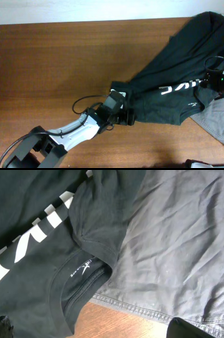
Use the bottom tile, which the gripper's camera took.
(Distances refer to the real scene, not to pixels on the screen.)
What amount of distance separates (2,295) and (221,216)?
384 millimetres

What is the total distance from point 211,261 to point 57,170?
285 mm

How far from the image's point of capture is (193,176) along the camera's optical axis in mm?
311

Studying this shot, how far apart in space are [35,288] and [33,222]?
0.362ft

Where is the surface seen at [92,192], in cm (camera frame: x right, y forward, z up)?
(-2.9, 27.4, 9.1)

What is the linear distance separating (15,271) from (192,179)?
325 millimetres

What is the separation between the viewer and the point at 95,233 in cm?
28.4

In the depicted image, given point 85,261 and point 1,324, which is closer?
point 1,324

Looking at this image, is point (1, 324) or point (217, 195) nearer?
point (1, 324)

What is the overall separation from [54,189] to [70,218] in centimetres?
6.0

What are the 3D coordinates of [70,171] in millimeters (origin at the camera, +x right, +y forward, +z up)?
(-64, 284, 127)

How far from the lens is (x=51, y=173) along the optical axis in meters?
0.288

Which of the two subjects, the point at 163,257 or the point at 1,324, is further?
the point at 163,257

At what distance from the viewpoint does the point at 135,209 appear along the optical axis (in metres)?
0.303

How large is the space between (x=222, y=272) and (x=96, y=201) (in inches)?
9.03

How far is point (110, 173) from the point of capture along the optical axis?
0.269m

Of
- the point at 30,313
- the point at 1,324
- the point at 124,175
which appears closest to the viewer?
the point at 1,324

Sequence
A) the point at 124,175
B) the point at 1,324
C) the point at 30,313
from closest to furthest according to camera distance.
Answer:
the point at 1,324
the point at 124,175
the point at 30,313

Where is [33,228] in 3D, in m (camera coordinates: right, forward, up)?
(-0.117, 0.266, 0.038)

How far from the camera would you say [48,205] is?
294 mm

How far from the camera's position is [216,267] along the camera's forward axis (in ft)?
1.043

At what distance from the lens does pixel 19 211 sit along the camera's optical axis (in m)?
0.290

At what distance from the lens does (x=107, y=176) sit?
10.64 inches
